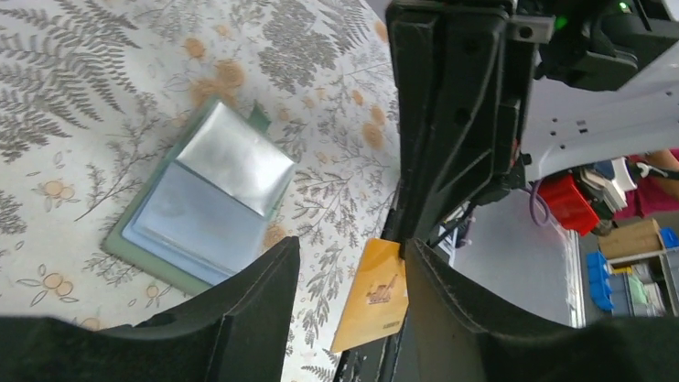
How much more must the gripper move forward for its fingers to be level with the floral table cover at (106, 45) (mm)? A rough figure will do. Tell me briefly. 209mm more.
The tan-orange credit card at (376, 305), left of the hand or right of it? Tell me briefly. Should be right.
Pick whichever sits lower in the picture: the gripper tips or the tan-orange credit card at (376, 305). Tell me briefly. The tan-orange credit card at (376, 305) is lower in the picture.
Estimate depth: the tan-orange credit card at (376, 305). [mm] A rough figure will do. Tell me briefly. 193mm or so.
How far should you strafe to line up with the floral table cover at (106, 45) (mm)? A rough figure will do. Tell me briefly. Approximately 200mm to the left.
